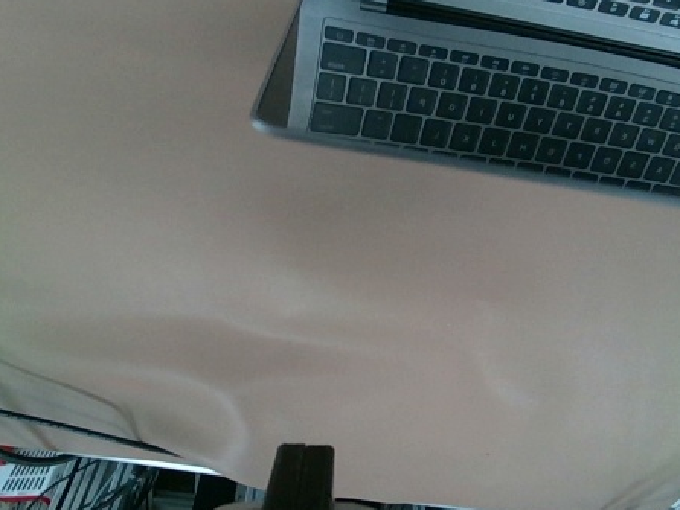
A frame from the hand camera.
Which is nearer to us in this shot, the spot at (9, 127) or the spot at (331, 466)?
the spot at (331, 466)
Where in the image can you see a laptop?
(535, 113)
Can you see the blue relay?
no
